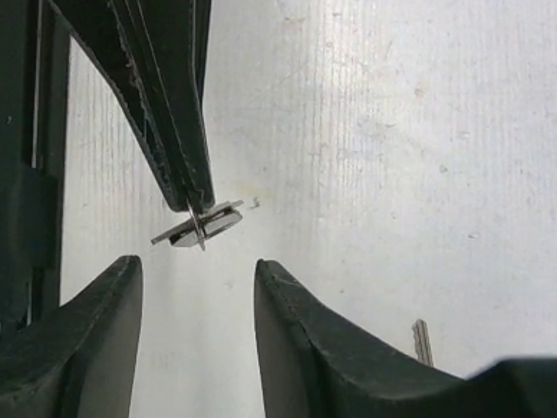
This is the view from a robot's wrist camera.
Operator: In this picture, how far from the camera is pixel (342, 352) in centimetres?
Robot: Close to 8.7 centimetres.
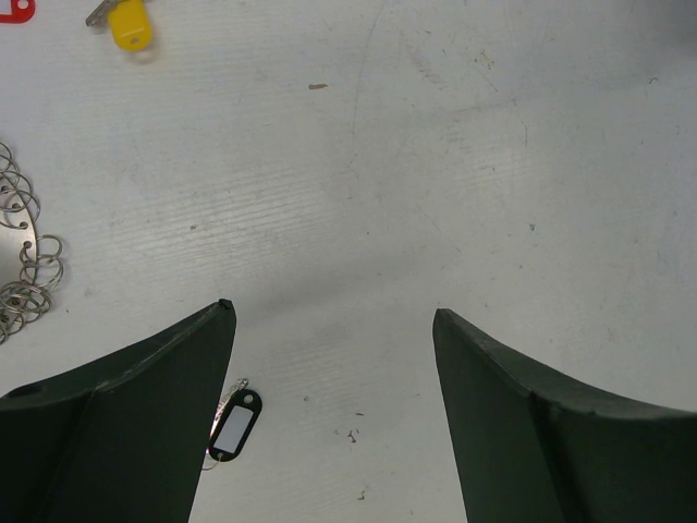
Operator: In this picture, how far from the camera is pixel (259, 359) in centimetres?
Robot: Close to 28.0 centimetres.
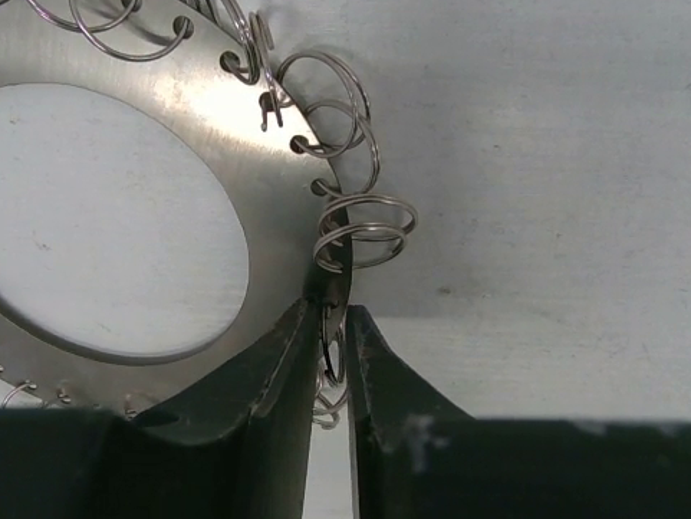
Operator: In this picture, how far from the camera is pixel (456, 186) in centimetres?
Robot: Close to 13.2 centimetres.
